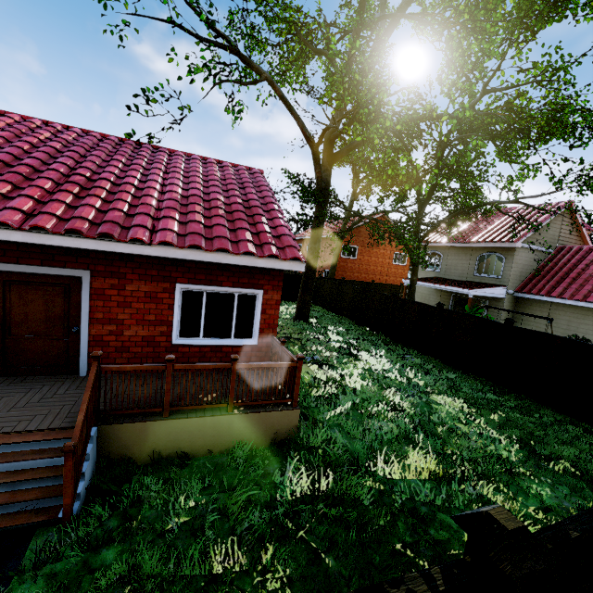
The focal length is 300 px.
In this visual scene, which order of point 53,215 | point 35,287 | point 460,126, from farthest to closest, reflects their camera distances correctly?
point 460,126, point 35,287, point 53,215

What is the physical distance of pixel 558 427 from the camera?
26.2ft

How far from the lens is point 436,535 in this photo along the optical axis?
4.22m

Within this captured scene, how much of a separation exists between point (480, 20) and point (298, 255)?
14342 millimetres

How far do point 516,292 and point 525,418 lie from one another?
13.9 m

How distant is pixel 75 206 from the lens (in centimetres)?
598

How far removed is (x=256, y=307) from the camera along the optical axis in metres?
7.42

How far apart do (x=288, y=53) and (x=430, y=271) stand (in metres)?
18.6

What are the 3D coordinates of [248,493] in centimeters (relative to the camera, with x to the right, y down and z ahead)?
(-69, 284, 428)

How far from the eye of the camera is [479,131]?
588 inches

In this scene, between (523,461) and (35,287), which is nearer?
(35,287)

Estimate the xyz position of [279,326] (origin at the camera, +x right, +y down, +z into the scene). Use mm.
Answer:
(-909, 1597, 15727)

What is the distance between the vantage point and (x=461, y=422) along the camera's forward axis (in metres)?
7.81

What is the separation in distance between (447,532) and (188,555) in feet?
12.1

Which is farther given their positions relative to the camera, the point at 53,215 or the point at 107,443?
the point at 53,215

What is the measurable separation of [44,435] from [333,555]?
4.44 meters

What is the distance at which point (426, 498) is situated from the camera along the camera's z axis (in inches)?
196

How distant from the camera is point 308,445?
6055 millimetres

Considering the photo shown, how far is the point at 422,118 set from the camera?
1526 cm

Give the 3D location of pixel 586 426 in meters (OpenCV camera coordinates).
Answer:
(8.03, 3.60, 8.20)

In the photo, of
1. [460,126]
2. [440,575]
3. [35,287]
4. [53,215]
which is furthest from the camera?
[460,126]

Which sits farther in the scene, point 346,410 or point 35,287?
point 346,410

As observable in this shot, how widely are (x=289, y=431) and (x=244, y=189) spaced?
7.20 metres
